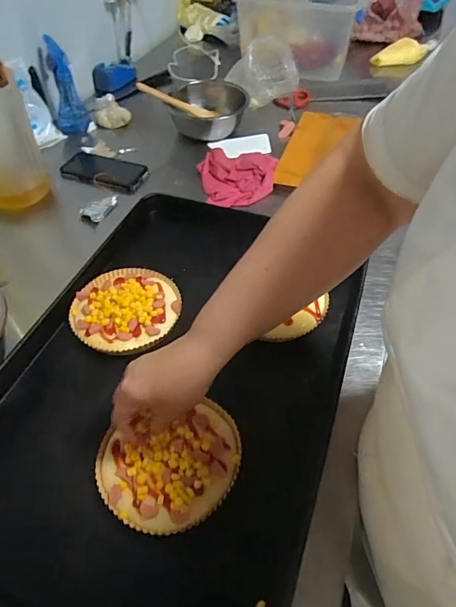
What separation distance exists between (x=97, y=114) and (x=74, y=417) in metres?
0.71

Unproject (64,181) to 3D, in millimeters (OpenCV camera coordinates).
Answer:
(-311, -232, 814)

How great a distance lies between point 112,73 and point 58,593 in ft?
3.58

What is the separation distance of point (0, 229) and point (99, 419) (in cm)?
43.4

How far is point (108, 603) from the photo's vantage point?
0.40m

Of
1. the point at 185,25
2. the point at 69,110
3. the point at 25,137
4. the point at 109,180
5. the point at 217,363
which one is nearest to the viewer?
the point at 217,363

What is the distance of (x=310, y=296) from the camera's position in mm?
381

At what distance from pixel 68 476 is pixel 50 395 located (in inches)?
4.13

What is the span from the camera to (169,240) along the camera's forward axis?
2.241 feet

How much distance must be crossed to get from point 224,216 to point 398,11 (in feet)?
3.08

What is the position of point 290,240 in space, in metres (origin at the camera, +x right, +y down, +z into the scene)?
(0.052, -0.053, 0.356)

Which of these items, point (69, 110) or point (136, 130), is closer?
point (69, 110)

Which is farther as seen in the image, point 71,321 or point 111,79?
point 111,79

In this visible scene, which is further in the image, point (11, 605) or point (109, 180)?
point (109, 180)

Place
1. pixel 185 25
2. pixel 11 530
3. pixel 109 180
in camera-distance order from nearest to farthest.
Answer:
pixel 11 530 < pixel 109 180 < pixel 185 25

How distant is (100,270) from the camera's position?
2.112 feet

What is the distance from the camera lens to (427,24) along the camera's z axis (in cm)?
131.2

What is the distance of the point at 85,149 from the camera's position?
2.902 ft

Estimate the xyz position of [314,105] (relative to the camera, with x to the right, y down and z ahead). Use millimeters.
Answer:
(205, -472, 1018)

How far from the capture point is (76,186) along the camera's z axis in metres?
0.82

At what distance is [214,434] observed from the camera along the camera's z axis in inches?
18.48

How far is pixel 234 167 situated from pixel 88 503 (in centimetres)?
61.8

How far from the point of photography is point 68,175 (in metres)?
0.82
